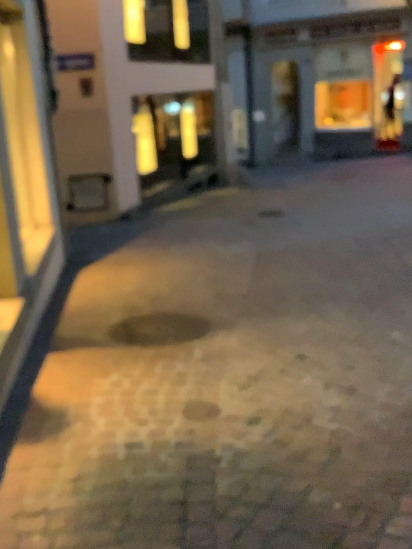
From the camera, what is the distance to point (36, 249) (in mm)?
4791

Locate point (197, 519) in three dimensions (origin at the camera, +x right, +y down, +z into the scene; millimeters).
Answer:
(-32, 841, 2144)

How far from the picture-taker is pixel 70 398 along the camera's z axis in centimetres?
312

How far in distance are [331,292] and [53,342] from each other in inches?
82.4

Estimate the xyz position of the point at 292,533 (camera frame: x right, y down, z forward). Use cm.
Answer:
(28, 83, 202)

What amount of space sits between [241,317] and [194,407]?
4.64 ft

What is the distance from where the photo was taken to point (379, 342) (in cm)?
351

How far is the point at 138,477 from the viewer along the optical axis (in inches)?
94.8

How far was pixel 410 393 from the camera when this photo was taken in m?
2.80

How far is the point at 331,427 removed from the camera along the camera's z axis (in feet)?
8.62

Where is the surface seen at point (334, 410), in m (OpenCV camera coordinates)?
(0.58, 0.60, 2.77)

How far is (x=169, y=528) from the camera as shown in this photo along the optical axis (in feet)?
6.93

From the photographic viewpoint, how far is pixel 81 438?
2720 millimetres

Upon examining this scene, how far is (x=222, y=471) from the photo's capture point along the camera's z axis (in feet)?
7.89
